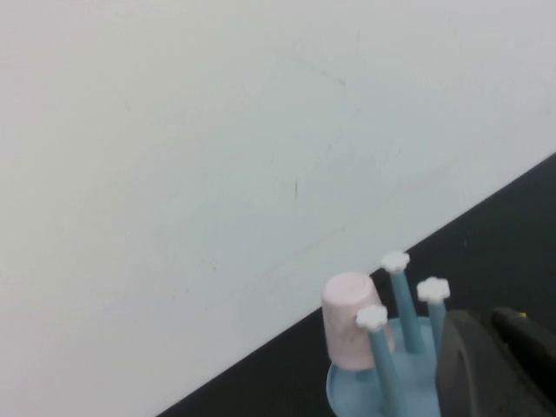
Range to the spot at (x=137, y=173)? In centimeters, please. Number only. 58.9
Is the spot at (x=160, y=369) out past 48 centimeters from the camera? Yes.
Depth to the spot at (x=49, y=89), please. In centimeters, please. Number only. 52.0
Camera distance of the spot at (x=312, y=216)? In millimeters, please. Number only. 733
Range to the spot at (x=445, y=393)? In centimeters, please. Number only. 8.2
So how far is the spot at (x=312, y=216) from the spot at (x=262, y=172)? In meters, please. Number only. 0.107
